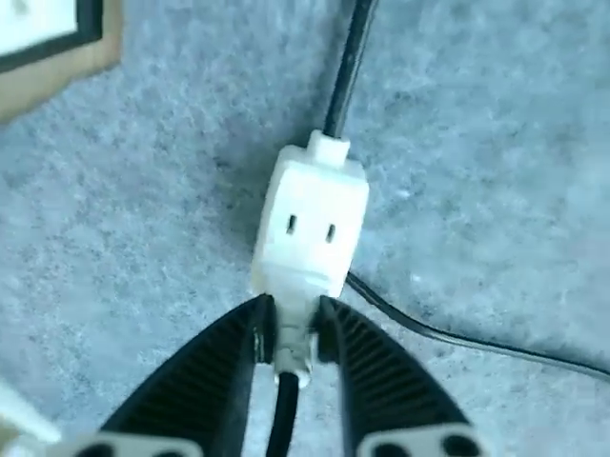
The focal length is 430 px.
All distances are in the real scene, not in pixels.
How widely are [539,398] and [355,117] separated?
0.404 ft

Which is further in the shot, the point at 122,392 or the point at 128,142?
the point at 122,392

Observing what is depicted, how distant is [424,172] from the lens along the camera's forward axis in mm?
119

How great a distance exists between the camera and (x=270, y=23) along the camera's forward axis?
0.105m

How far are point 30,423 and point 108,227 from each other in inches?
3.92

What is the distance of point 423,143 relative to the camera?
0.377 ft

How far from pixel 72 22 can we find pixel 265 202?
0.067 metres

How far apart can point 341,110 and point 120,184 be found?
2.81 inches

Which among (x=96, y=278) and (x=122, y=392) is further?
(x=122, y=392)

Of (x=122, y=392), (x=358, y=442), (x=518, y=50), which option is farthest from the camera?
(x=122, y=392)

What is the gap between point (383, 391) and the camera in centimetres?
8.9

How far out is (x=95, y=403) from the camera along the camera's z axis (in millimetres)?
185

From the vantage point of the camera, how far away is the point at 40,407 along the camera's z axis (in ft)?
0.626

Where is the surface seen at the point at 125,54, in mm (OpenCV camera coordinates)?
(-50, -46, 113)

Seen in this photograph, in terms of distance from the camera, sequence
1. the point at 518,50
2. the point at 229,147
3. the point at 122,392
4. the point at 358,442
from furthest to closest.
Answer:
the point at 122,392
the point at 229,147
the point at 518,50
the point at 358,442

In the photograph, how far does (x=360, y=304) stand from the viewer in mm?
145

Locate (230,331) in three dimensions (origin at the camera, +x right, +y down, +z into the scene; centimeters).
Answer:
(-2.1, 2.5, 10.6)

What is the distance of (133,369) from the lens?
0.565 ft

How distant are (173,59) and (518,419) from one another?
17.0 centimetres

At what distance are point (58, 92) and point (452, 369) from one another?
15.3 cm

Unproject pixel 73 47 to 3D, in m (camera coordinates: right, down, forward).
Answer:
(-0.064, -0.048, 0.113)

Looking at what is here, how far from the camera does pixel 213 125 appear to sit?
119 mm

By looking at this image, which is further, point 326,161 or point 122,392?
point 122,392
